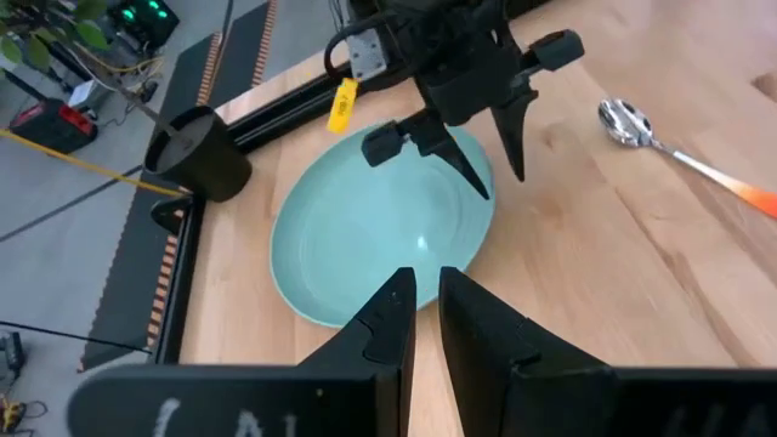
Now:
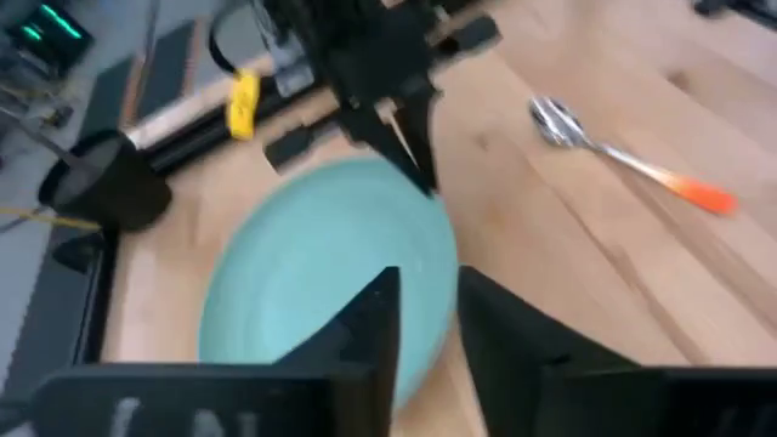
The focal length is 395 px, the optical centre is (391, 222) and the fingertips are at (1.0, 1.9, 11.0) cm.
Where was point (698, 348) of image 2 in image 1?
[751, 356]
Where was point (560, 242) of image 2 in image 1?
[616, 239]
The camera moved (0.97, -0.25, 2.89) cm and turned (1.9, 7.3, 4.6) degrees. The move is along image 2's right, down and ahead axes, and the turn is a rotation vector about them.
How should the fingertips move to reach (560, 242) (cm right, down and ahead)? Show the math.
Match in image 1: (616, 239)
Lens distortion: small
Corrected for the turn = (616, 239) rotated by (-1.9, -7.3, -4.6) degrees = (555, 236)
Disparity in y = 236 − 242 = -6 px, too small to triangulate
Depth ≈ 30.5 cm
Right of the camera = (x − centre x) × depth ÷ focal length = (560 − 391) × 30.5 ÷ 395 = 13.0 cm
Down from the camera = (y − centre y) × depth ÷ focal length = (242 − 222) × 30.5 ÷ 395 = 1.5 cm
Offset = (right, down, depth) − fingertips = (13.0, 1.5, 30.5) − (1.0, 1.9, 11.0) = (12.0, -0.4, 19.5) cm
Would closing now pinch that exact spot? no
